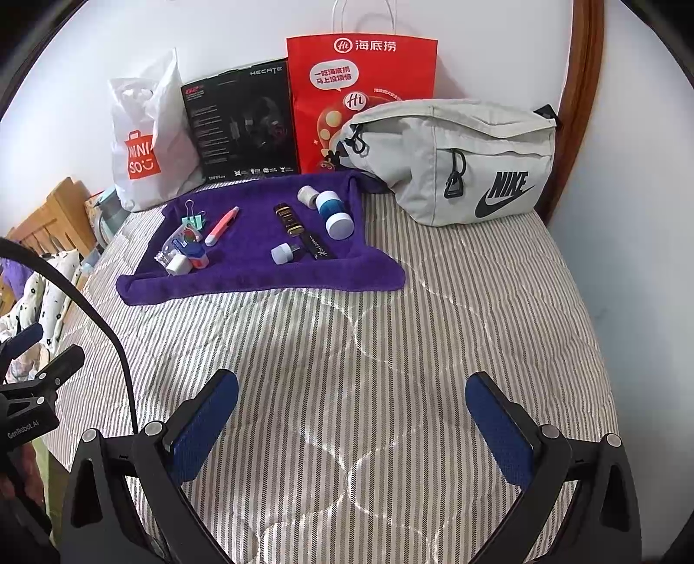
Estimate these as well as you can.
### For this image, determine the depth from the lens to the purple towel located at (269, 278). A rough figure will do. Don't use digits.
Twenty-nine centimetres.

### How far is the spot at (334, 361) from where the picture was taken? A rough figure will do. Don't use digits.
Twenty-six centimetres.

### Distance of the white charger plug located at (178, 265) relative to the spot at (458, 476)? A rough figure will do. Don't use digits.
Forty-one centimetres.

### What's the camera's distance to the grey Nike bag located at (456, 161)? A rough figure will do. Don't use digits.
Twenty-nine centimetres.

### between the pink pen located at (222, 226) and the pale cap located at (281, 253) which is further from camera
The pink pen.

